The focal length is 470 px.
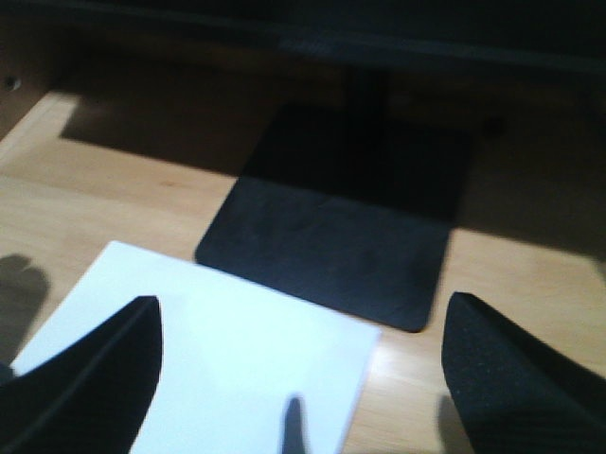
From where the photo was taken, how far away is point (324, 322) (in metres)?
0.30

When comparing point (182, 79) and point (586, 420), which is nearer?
point (586, 420)

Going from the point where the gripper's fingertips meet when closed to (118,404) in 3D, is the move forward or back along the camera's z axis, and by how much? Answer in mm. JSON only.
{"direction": "back", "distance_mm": 34}

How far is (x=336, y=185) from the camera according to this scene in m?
0.38

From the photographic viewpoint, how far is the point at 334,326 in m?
0.29

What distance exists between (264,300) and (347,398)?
0.08m

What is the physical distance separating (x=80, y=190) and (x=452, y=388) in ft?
1.26

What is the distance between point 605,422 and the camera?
0.217ft

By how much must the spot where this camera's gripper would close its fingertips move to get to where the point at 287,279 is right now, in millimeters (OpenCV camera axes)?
(-10, 16, 193)

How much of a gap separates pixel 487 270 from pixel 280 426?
0.567ft

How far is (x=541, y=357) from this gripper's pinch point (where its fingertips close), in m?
0.06

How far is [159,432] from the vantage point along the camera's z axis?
0.886ft

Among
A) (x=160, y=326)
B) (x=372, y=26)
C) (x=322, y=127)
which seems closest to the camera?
(x=160, y=326)

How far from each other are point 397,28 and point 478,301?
0.511ft

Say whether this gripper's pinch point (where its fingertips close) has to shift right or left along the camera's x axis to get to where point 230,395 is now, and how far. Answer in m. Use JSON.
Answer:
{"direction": "left", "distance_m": 0.042}

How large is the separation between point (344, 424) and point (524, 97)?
323 millimetres

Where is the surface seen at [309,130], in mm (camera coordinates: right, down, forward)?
(6, -74, 436)

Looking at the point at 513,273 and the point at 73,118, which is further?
the point at 73,118

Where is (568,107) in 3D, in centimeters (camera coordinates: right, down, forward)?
(23.1, -9.0, 41.3)

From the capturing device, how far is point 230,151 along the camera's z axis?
43.6 centimetres

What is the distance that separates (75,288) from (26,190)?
0.445 feet

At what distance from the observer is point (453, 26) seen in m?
0.22

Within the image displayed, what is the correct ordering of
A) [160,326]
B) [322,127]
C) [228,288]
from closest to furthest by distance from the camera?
[160,326]
[228,288]
[322,127]

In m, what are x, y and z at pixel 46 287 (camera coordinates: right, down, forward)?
(-0.186, 0.056, 0.347)

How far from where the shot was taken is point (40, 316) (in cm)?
33.0

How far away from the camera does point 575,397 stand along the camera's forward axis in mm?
73
